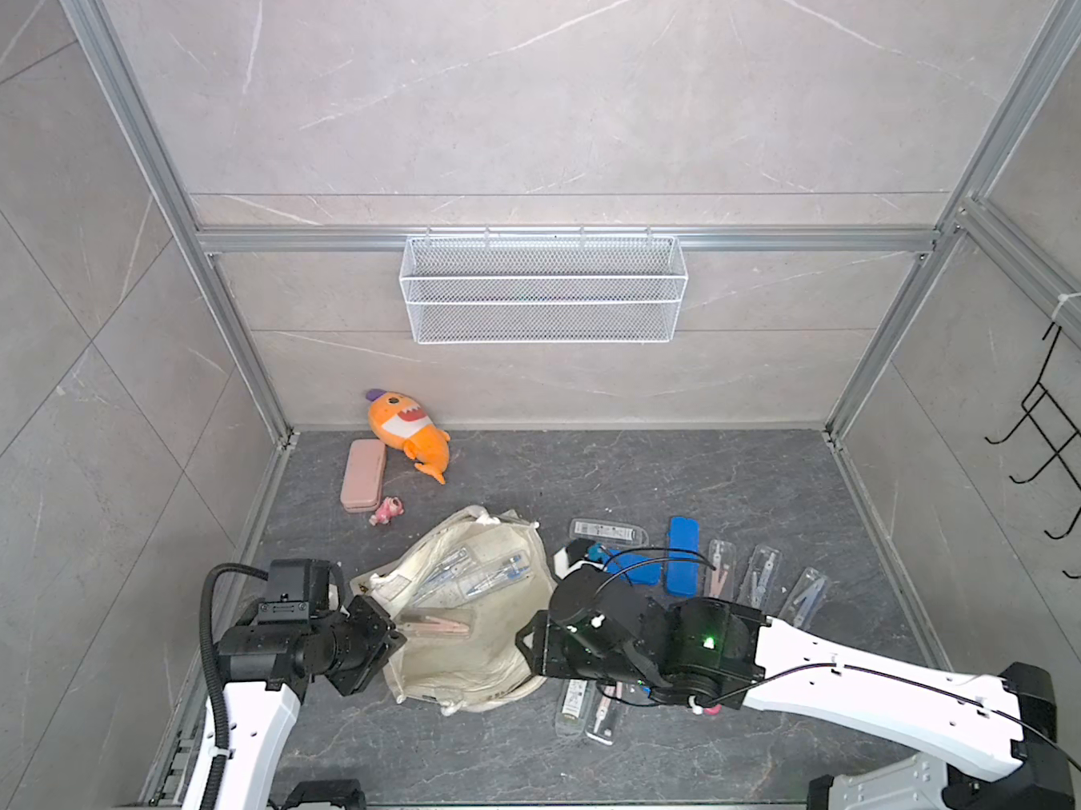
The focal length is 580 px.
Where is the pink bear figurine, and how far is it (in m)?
(390, 508), 1.072 m
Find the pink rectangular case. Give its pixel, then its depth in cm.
(363, 474), 112.6 cm
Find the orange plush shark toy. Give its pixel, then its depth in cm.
(399, 422), 112.9 cm
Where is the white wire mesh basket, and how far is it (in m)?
(536, 296), 0.901 m
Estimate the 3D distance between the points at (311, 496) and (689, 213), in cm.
83.5
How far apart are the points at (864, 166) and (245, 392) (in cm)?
113.4
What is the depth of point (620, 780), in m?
0.806
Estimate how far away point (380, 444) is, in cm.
116.5
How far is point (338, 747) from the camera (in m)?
0.834
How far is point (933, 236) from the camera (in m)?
0.934
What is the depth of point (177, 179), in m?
0.864
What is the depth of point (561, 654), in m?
0.596
